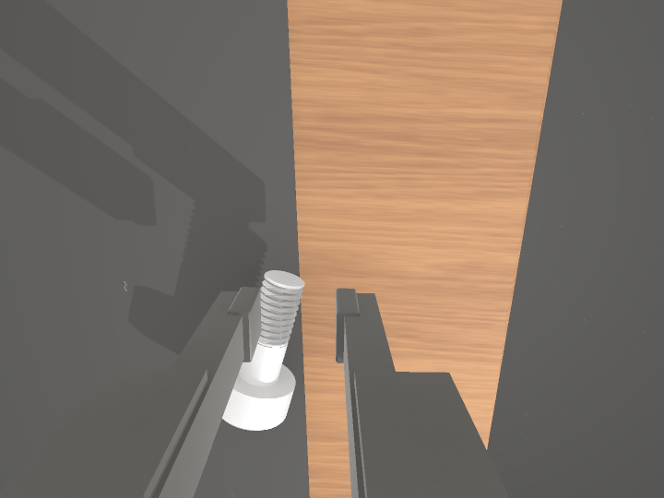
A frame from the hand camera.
(1) From this vantage point, how far off is the bolt at <261, 376>?
1) 28 cm
2) 17 cm
3) 75 cm
4) 46 cm
Solution: 2) 17 cm
(2) What distance is point <608, 274> from the camera at?
1) 112 cm
2) 54 cm
3) 13 cm
4) 26 cm
Solution: 1) 112 cm
(3) Which is at less depth: point <338, 472> or point <157, 22>?
1) point <157, 22>
2) point <338, 472>
Solution: 1) point <157, 22>
(4) At what distance from the camera does point <549, 388> appear?
1) 120 cm
2) 58 cm
Solution: 1) 120 cm
(5) What is the depth value of point <14, 316>?
1) 11 cm
2) 19 cm
Solution: 2) 19 cm
